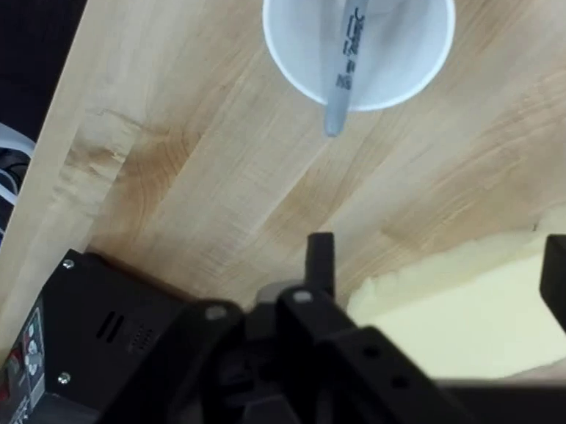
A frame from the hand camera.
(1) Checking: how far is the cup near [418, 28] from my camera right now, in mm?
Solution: Around 279 mm.
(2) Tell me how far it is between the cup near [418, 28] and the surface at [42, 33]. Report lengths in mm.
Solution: About 1360 mm, straight-line.
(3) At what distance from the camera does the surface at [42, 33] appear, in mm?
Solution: Close to 1413 mm.
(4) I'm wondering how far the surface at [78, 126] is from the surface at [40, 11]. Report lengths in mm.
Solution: About 1092 mm apart.
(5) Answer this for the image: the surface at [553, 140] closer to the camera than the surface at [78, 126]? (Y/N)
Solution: Y
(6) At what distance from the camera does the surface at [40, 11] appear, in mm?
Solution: Somewhere near 1377 mm.
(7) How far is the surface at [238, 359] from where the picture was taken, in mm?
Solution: Roughly 113 mm from the viewpoint.
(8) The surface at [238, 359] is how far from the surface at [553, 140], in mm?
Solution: It's about 352 mm.
